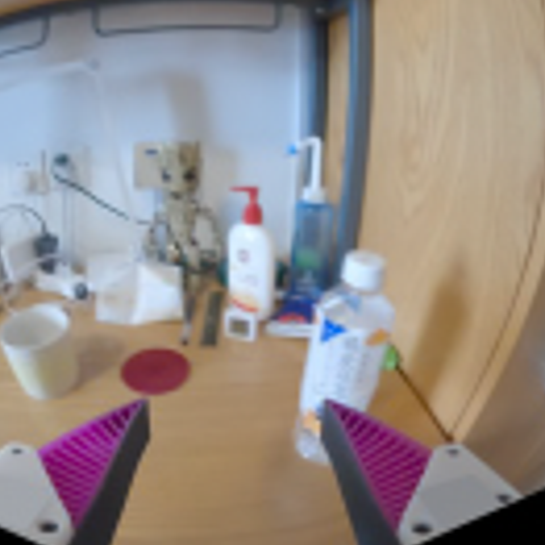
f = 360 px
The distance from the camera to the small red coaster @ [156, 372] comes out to 43.9cm.
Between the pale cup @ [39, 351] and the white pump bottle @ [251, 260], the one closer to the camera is the pale cup.
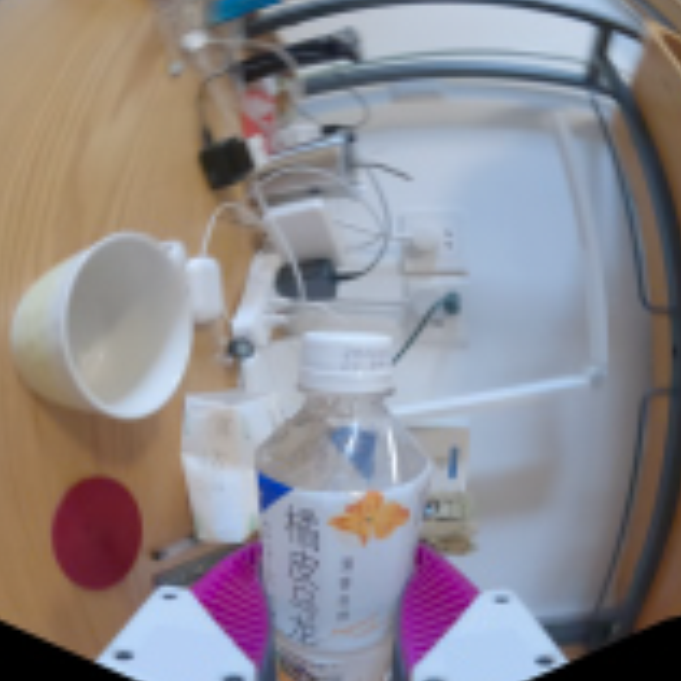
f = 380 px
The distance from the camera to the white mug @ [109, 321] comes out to 21.1cm.
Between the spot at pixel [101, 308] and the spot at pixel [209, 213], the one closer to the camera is the spot at pixel [101, 308].
